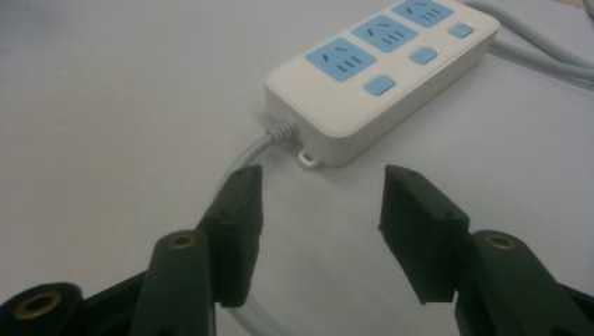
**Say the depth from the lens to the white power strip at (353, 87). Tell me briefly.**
Depth: 17.8 cm.

